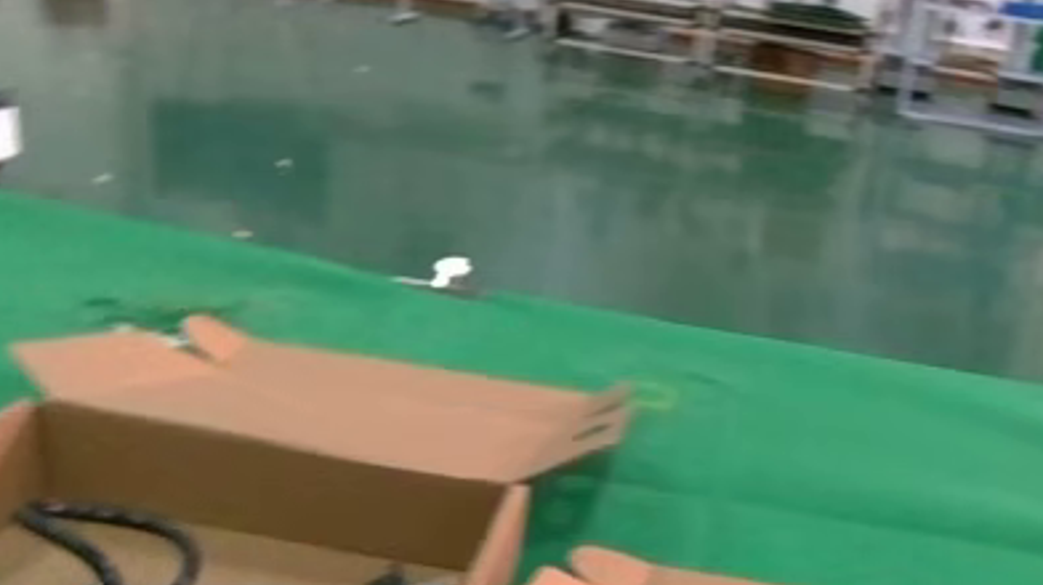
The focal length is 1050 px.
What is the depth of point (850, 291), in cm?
349.2
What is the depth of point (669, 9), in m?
6.10
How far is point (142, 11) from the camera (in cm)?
588.2
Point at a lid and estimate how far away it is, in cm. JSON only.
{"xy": [411, 418], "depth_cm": 60.4}
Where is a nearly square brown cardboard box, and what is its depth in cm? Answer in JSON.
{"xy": [317, 471], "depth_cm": 49.0}
